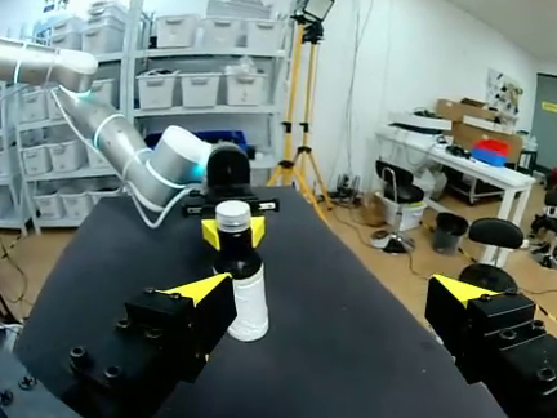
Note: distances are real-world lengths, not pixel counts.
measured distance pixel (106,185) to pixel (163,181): 172.6cm
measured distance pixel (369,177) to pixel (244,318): 269.6cm
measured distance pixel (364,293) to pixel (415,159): 240.9cm
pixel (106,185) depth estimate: 179.1cm
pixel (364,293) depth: 44.9cm
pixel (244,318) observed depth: 33.4cm
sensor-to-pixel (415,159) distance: 243.0cm
